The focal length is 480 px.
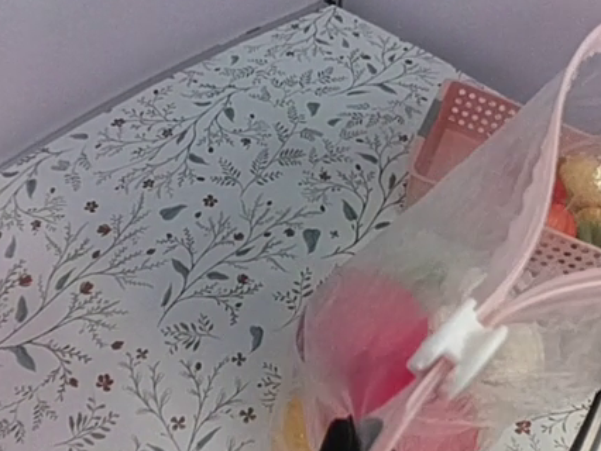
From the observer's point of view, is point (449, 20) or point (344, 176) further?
point (449, 20)

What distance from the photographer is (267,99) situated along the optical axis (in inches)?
26.33

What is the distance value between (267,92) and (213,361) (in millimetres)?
402

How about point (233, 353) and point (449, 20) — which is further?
point (449, 20)

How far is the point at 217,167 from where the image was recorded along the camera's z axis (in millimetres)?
581

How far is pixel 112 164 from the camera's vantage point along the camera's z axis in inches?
22.43

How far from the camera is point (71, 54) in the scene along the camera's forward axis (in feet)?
1.841

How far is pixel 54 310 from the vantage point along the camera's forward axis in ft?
1.465

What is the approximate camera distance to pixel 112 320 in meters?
0.448

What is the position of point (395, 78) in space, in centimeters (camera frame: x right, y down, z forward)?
(14.9, -23.4, 72.9)

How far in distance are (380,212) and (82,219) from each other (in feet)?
1.139

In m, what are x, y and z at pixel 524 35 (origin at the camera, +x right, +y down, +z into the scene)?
(0.371, -0.317, 0.701)

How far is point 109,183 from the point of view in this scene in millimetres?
552

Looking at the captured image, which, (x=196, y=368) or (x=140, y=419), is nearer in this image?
(x=140, y=419)

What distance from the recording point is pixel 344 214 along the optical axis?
551 millimetres

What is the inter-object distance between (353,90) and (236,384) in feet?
1.523

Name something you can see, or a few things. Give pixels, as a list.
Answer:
- white slider (459, 344)

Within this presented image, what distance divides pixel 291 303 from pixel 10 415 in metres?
0.301
